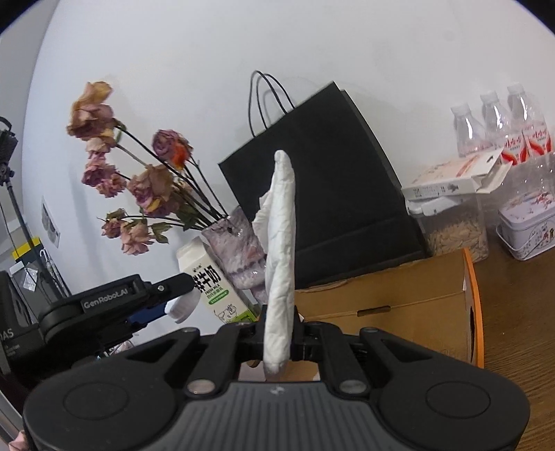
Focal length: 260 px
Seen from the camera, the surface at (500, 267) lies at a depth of twenty-seven centimetres.
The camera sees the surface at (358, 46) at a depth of thirty-one centimetres.
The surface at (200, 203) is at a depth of fifty-three centimetres.
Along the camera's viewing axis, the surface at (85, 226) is one hundred three centimetres out.
